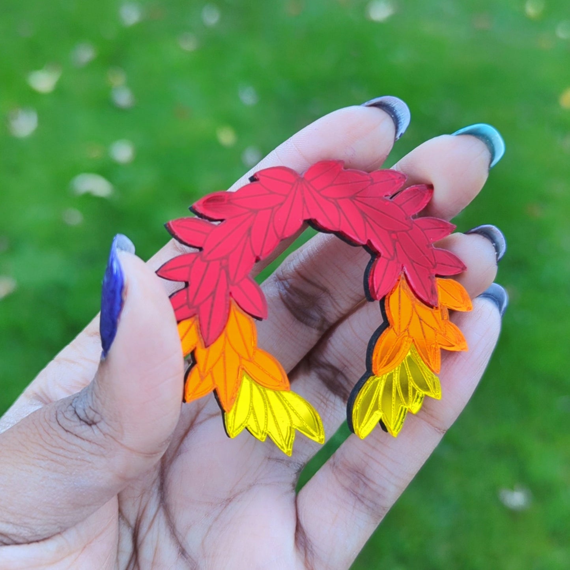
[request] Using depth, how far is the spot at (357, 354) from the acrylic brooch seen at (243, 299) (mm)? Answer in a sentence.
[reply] The distance from the spot at (357, 354) to the acrylic brooch seen at (243, 299) is 40 millimeters.
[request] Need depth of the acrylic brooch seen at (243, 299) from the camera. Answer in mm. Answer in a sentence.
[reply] The camera is separated from the acrylic brooch seen at (243, 299) by 133 millimeters.
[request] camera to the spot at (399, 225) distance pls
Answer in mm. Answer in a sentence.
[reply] The z-distance from the camera to the spot at (399, 225) is 144 millimeters.
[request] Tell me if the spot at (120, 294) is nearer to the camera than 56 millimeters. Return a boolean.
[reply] False
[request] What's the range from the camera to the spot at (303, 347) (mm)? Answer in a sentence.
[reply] Seen from the camera, the spot at (303, 347) lies at a depth of 168 millimeters.
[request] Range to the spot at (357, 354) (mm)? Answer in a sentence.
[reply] The spot at (357, 354) appears at a camera distance of 165 millimeters.
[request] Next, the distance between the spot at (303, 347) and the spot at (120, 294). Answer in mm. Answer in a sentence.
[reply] The direct distance between the spot at (303, 347) and the spot at (120, 294) works out to 57 millimeters.
